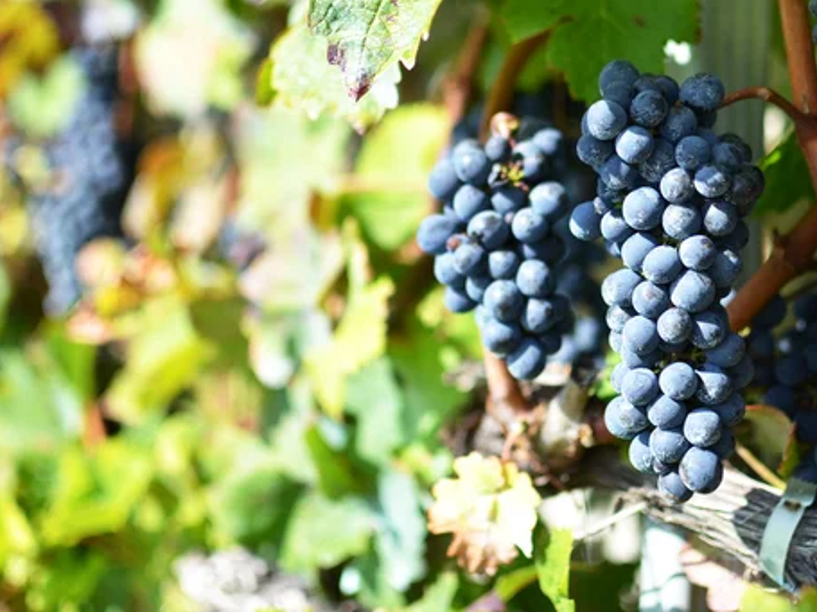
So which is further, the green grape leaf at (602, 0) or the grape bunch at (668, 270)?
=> The green grape leaf.
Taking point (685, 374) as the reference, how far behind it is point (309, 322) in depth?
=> Approximately 30.7 centimeters.
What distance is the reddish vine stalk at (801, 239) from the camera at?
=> Approximately 60.0 centimeters.
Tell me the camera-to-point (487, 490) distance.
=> Approximately 64.9 centimeters.
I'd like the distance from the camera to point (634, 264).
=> Approximately 55.1 centimeters.
